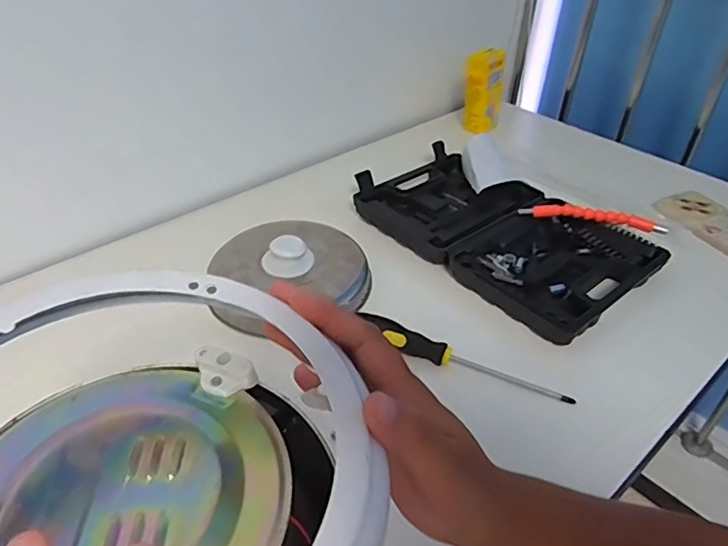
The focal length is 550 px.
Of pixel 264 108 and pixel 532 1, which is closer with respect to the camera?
pixel 532 1

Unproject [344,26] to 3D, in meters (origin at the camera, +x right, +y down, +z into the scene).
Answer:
(-0.041, -0.527, 1.172)

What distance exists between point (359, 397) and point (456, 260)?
0.418m

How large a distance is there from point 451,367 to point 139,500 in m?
0.350

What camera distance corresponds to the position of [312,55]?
4.009 ft

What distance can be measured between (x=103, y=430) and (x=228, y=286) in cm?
9.7

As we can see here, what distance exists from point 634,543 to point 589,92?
0.973m

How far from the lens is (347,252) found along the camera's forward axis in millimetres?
644

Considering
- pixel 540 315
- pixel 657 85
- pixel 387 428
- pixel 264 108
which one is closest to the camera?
pixel 387 428

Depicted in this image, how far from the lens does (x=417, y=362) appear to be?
55.2 cm

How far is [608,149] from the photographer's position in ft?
3.179

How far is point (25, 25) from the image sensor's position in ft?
2.857

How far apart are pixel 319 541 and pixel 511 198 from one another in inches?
25.80

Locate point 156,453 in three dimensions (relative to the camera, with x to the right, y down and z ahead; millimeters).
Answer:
(-101, 88, 268)

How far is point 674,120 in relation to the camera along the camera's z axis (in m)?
1.035

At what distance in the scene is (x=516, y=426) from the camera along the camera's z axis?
0.538m

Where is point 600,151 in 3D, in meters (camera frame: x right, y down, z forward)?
(0.425, -0.218, 0.985)

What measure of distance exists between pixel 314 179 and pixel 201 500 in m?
0.668

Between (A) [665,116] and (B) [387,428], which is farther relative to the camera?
(A) [665,116]

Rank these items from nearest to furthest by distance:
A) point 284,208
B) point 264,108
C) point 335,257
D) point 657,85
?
1. point 335,257
2. point 284,208
3. point 657,85
4. point 264,108

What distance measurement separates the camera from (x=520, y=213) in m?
0.711

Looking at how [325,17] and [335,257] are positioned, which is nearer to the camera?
[335,257]

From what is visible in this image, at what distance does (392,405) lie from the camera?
0.228 metres
